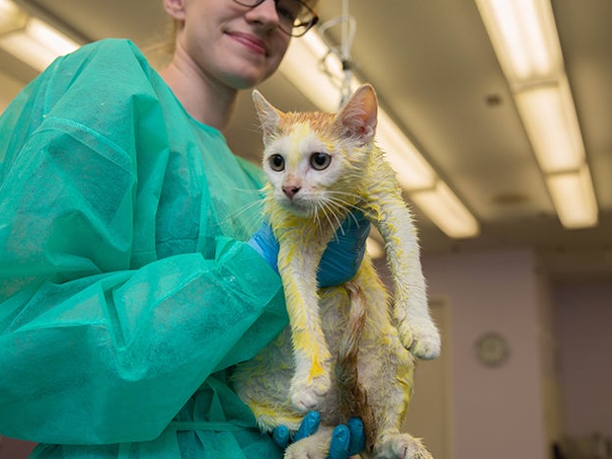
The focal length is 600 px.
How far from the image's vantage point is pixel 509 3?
2652 mm

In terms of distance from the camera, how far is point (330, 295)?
82 centimetres

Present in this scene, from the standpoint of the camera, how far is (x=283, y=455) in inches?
34.0

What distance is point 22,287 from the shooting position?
2.67 ft

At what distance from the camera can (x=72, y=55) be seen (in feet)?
3.17

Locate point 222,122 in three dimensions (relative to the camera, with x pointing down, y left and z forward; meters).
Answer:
(-0.23, 0.18, 1.28)

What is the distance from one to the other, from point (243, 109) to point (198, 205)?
2.71 meters

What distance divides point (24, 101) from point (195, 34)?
0.34 meters

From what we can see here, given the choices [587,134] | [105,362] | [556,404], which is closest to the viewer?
[105,362]

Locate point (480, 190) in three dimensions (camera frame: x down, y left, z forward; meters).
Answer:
(-0.34, -1.50, 5.12)

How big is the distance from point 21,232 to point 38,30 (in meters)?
2.60

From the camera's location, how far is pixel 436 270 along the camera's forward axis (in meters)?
7.26

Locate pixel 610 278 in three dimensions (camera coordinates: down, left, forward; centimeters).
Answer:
(69, -426, 832)

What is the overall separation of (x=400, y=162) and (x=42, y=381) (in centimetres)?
371

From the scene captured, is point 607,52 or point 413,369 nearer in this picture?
point 413,369

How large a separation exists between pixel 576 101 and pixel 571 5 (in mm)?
1033

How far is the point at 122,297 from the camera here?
0.79m

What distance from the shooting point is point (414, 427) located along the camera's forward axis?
6737 mm

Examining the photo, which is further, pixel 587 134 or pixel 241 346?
pixel 587 134

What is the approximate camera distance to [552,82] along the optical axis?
3.38m

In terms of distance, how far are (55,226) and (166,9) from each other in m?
0.67

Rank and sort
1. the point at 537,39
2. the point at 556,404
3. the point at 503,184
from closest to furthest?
the point at 537,39 < the point at 503,184 < the point at 556,404

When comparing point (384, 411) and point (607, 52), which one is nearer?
point (384, 411)
